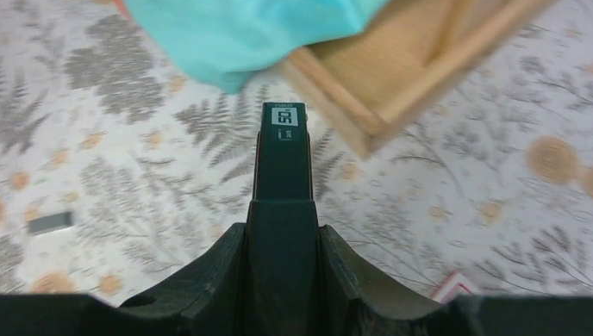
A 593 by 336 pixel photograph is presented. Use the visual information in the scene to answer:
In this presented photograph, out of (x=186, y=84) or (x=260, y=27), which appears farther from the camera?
(x=186, y=84)

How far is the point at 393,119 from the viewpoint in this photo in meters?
0.270

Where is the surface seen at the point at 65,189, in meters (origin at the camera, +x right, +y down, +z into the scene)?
(-0.212, 0.019, 0.334)

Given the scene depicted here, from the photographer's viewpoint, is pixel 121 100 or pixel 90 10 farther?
pixel 90 10

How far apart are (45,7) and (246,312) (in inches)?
17.13

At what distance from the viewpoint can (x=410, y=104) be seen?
0.272m

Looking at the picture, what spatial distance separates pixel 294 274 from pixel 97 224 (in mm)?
264

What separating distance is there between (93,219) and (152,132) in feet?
0.309

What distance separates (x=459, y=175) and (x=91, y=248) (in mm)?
319

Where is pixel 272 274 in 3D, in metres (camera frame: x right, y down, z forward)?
(-0.008, 0.036, 0.123)

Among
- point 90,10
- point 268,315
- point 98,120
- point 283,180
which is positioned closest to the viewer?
point 268,315

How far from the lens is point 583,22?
1.119 feet

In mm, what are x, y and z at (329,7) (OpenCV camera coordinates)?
(28, -134, 319)

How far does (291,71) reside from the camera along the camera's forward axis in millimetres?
313

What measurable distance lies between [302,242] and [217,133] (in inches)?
8.94

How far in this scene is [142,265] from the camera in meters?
0.308

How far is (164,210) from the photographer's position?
12.61 inches

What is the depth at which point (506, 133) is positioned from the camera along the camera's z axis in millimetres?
317

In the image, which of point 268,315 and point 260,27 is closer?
point 268,315

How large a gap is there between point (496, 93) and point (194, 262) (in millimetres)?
316

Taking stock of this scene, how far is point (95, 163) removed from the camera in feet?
1.111

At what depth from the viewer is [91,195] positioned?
33.0cm

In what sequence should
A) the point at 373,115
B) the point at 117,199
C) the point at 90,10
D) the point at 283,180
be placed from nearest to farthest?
1. the point at 283,180
2. the point at 373,115
3. the point at 117,199
4. the point at 90,10
